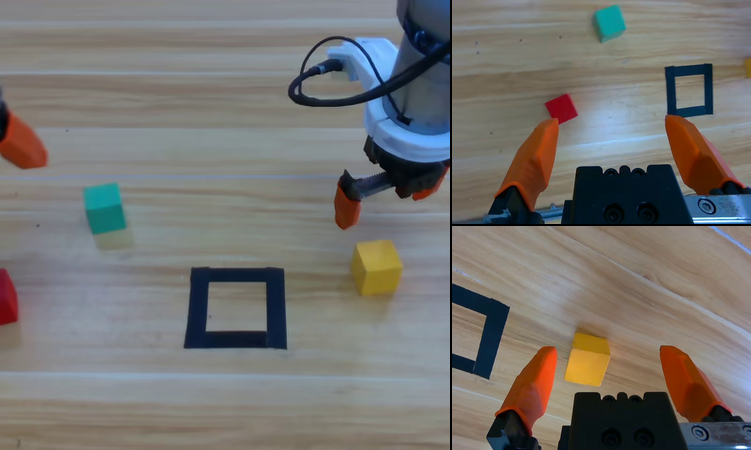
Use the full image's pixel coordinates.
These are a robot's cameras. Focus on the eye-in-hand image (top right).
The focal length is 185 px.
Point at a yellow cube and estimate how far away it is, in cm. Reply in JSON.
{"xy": [747, 67], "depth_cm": 37.5}
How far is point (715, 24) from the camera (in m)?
0.36
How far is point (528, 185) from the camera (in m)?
0.09
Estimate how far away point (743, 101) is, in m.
0.38
